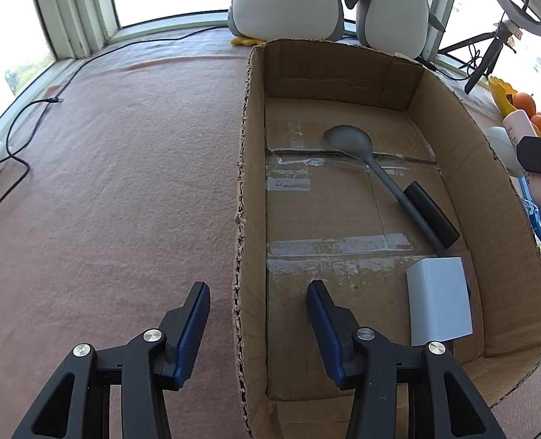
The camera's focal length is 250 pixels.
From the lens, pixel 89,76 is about 28 centimeters away.
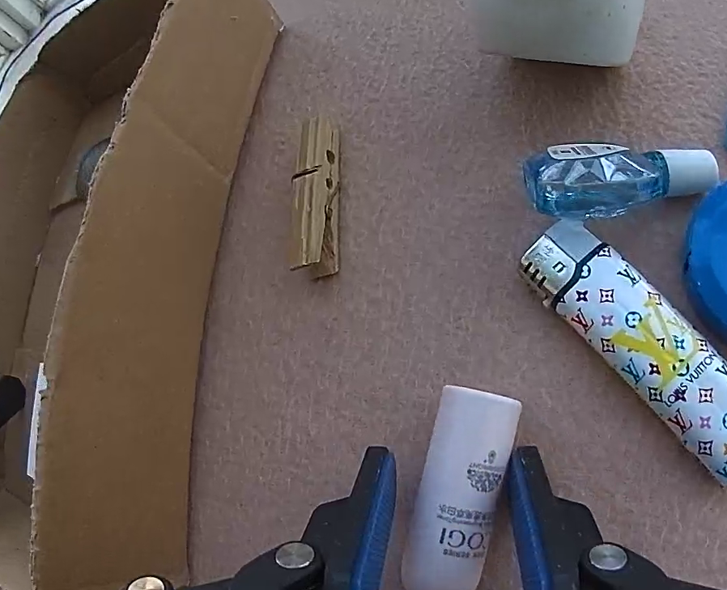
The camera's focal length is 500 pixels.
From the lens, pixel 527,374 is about 13 centimeters away.
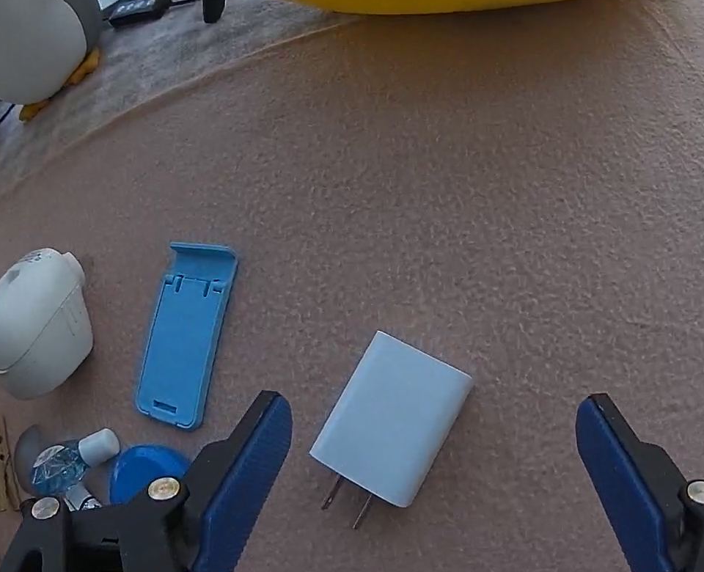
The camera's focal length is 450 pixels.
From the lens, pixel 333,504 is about 15 centimeters away.
